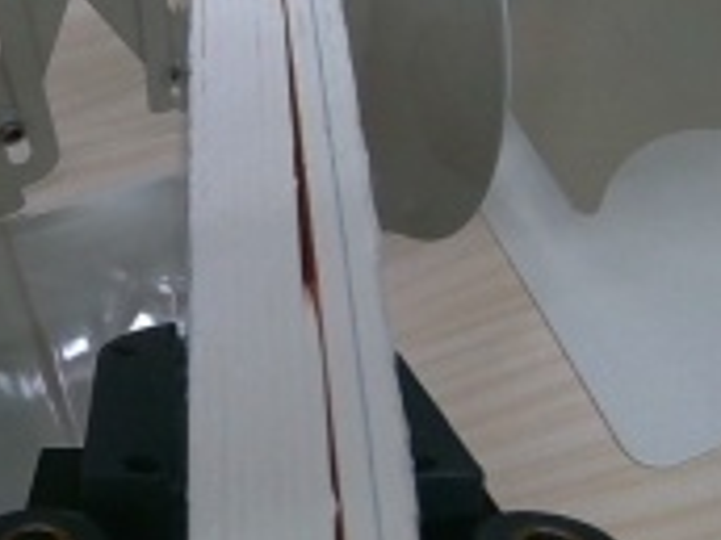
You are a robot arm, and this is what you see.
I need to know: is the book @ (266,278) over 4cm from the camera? yes
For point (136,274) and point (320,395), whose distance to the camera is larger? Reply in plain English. Checking point (136,274) against point (320,395), the farther from the camera turns out to be point (136,274).
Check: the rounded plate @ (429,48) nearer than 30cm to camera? yes
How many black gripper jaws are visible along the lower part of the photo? Two black jaws.
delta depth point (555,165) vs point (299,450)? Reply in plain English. Behind point (299,450), at a greater camera distance, sits point (555,165), by 19.5cm.
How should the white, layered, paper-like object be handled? It should be held firmly but gently across its thickness so that its layers neither bend nor spread apart.
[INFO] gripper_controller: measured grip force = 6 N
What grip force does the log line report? The log line reports a grip force of 6 N.
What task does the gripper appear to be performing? The gripper appears to be grasping or positioning a stack of white pages that resembles a book.
